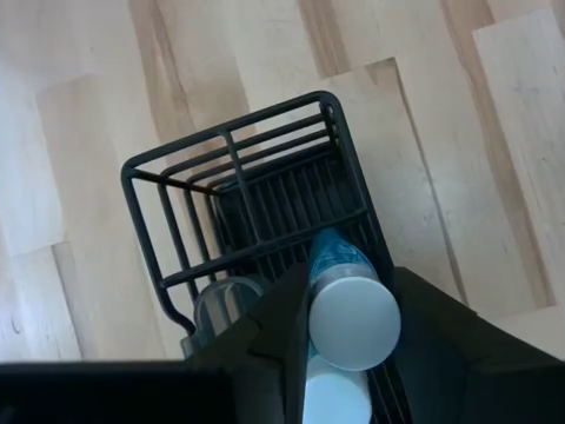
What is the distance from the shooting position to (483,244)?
0.20m

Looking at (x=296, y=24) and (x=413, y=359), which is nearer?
(x=413, y=359)

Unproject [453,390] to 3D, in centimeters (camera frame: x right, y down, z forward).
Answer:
(2.9, 3.0, 6.2)

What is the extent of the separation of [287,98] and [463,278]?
0.15 m

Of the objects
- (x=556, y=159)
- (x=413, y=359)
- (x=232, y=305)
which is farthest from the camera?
(x=556, y=159)

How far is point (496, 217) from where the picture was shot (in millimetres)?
204

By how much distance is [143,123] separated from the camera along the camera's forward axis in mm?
259

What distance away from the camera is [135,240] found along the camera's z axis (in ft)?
0.83

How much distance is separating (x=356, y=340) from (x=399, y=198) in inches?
5.79

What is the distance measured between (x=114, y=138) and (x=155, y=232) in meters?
0.07

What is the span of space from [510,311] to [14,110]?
34.7 cm

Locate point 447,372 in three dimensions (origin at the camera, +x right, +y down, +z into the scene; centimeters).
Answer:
(2.9, 2.8, 6.4)

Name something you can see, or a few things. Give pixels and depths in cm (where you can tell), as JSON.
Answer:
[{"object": "toothbrushing station", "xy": [253, 190]}, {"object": "white cap", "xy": [349, 309], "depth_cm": 8.3}]

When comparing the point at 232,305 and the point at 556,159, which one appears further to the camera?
the point at 556,159

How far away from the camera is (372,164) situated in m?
0.22

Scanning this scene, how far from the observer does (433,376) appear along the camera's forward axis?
6.9 cm

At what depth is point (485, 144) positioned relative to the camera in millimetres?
208

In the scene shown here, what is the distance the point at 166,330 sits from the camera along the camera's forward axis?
244 mm
